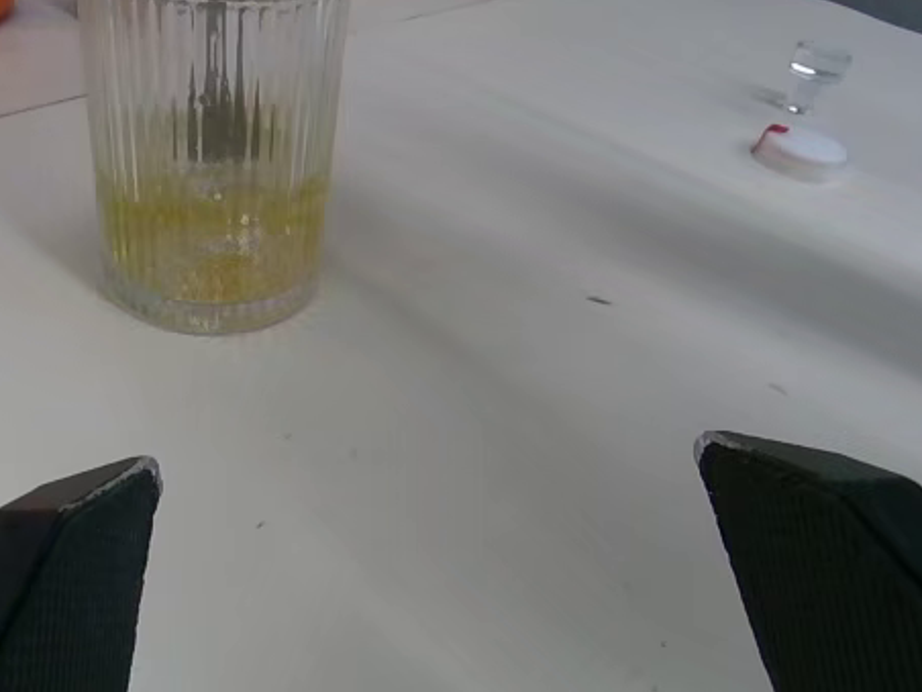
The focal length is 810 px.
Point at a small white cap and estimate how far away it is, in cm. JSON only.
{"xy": [794, 152], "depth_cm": 36.3}
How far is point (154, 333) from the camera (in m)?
0.235
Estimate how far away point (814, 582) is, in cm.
7.7
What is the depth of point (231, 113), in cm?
18.8
